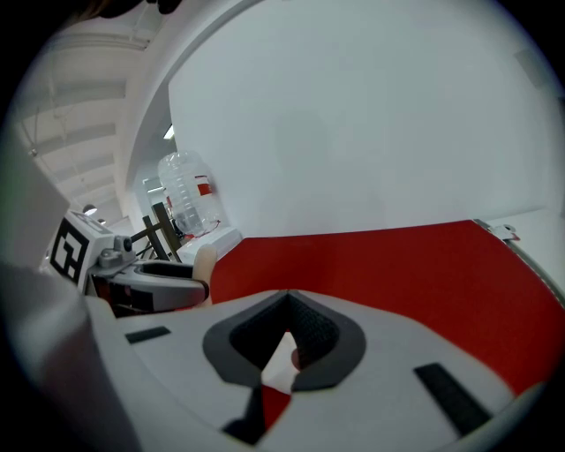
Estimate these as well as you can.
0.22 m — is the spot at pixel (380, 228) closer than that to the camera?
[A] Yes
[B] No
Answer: B
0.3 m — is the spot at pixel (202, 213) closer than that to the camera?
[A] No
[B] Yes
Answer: A
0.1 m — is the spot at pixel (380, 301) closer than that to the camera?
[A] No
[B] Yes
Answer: A
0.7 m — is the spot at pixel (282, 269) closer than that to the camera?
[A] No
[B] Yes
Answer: B
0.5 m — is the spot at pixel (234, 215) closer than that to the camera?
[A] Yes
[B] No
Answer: B
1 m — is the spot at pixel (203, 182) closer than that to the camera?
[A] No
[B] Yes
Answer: B
